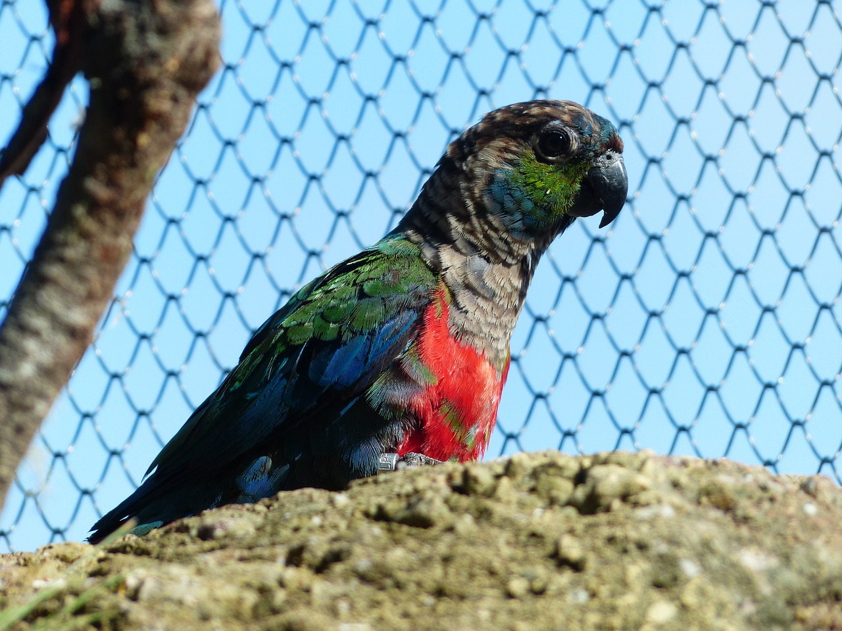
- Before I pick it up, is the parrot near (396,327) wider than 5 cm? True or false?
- true
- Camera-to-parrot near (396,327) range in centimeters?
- 39.2 cm
